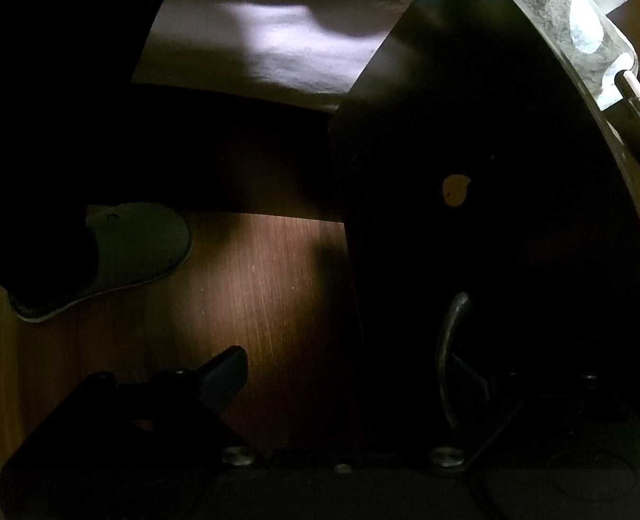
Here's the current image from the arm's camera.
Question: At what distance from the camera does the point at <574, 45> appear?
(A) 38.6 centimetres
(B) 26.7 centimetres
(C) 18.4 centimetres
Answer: B

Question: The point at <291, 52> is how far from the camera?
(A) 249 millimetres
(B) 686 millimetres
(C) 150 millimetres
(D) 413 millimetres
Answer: A

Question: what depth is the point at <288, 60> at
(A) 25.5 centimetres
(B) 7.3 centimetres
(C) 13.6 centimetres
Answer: A

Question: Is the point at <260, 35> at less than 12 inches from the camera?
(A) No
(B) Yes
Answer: B

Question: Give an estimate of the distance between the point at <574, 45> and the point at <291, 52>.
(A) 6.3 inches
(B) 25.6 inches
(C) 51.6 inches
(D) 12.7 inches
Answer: D

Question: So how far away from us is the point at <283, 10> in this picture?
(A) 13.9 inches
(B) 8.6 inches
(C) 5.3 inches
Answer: B

